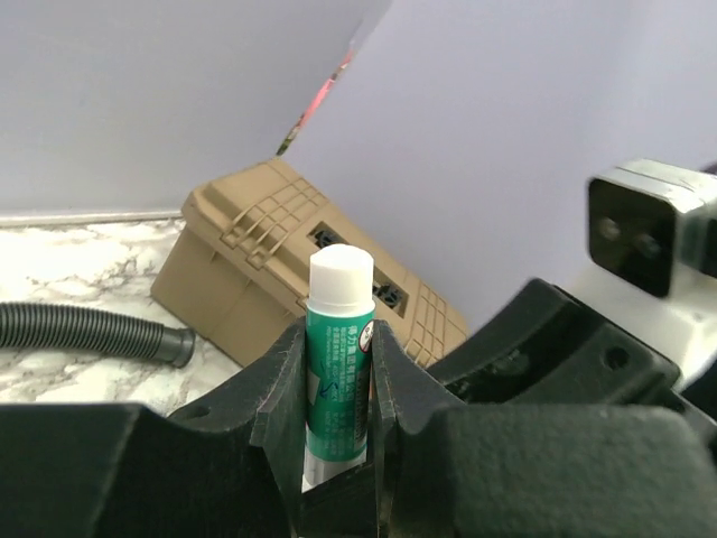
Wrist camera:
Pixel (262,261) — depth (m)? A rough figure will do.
Somewhere near 0.53 m.

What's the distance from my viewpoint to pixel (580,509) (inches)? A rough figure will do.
It's about 1 in away.

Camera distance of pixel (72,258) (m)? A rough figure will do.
I'd estimate 0.58 m.

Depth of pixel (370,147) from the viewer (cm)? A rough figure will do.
Its depth is about 83 cm.

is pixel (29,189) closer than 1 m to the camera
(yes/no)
Yes

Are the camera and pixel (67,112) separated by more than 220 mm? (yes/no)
Yes

